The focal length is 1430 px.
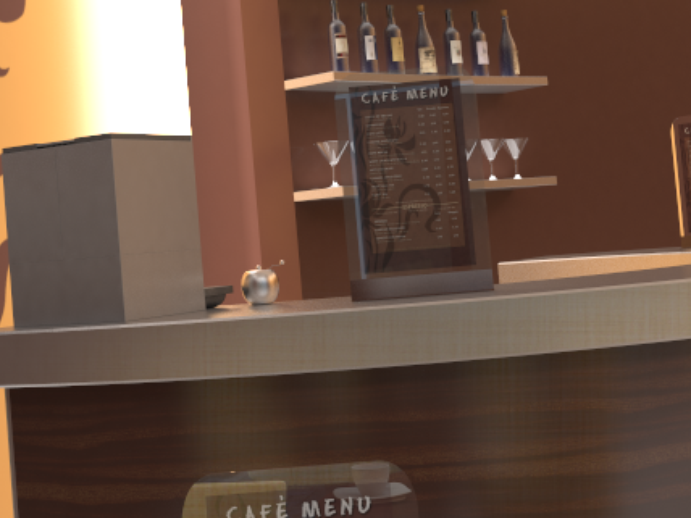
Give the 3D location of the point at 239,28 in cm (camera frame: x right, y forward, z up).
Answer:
(-48, 642, 104)

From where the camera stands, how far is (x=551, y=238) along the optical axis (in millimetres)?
6369

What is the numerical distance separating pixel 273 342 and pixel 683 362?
0.71 meters

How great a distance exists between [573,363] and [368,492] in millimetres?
1209

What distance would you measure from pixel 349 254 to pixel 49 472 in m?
0.67

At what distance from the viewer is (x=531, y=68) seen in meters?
6.34

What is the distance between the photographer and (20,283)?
267 cm

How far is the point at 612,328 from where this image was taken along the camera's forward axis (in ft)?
7.86

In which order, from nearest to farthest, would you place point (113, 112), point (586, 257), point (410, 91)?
point (410, 91) → point (586, 257) → point (113, 112)

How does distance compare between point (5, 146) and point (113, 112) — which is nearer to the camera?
point (5, 146)

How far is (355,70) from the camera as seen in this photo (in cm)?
565

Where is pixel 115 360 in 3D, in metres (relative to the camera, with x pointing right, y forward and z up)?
(-0.39, 2.44, -0.17)

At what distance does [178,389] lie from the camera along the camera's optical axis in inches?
97.0

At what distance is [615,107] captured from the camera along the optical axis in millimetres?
6629

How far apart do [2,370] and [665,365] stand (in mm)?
1157

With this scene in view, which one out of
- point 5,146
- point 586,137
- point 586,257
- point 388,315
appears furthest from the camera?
point 586,137

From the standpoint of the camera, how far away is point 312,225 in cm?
543

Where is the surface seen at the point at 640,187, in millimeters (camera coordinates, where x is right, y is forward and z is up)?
(1362, 6691, 332)

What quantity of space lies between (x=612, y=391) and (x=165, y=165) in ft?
3.00

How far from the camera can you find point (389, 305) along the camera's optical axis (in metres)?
2.36

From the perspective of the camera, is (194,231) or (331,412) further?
(194,231)

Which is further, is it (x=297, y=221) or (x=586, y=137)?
(x=586, y=137)

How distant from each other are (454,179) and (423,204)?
71mm
